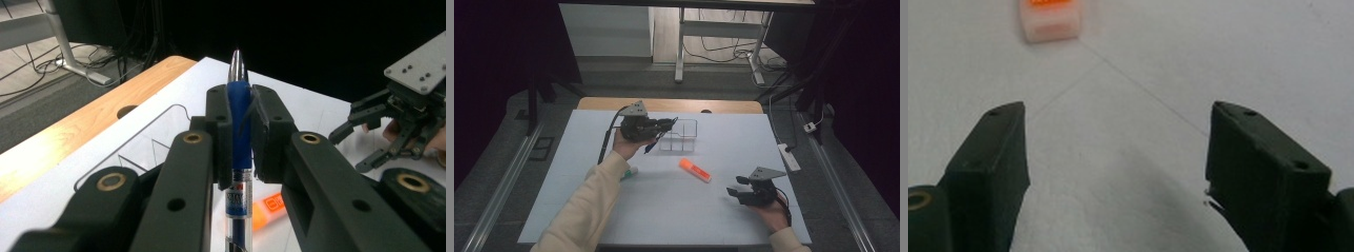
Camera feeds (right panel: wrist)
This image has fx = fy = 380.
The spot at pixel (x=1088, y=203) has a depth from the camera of 13 cm.
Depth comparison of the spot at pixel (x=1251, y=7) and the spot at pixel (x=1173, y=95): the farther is the spot at pixel (x=1251, y=7).
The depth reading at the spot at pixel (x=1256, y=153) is 8 cm.
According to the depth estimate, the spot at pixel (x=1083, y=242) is 12 cm from the camera.
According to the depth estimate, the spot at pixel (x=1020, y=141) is 9 cm from the camera.
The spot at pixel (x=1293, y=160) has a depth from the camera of 7 cm.
